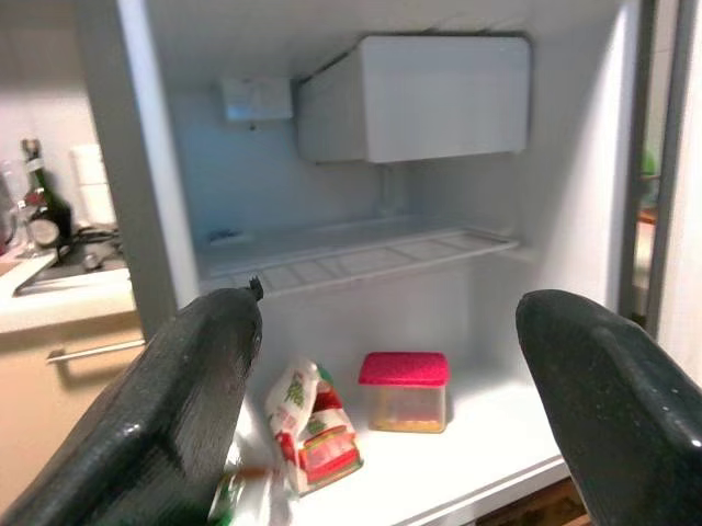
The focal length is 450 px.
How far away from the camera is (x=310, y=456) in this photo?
39.8 centimetres

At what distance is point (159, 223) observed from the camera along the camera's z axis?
24.4cm

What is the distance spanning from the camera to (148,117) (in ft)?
0.74

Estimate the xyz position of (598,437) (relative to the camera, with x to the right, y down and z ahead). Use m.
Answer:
(0.040, 0.029, 0.072)

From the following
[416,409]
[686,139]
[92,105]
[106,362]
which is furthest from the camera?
[106,362]

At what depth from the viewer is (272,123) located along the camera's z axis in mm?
571

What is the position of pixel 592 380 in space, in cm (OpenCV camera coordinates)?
(3.9, 2.0, 7.3)

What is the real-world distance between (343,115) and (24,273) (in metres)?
0.72

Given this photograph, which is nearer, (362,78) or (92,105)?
(92,105)

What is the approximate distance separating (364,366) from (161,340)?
0.42 meters

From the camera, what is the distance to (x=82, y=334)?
0.65 meters

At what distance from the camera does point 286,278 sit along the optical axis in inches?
17.18

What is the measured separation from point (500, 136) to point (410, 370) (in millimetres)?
256

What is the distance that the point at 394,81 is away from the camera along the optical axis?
0.39m

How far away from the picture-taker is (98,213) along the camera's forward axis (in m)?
0.89

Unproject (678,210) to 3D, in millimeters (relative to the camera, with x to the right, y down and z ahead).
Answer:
(256, -41, 351)

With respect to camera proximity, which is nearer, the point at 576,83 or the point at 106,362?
the point at 576,83

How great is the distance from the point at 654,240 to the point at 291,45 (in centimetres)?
35.4

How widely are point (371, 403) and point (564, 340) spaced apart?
1.346ft

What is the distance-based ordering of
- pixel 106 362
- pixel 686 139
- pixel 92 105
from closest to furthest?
pixel 92 105, pixel 686 139, pixel 106 362

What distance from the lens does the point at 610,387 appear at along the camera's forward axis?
6.9cm

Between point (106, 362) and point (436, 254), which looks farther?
point (106, 362)

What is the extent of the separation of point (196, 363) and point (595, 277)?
1.421 feet
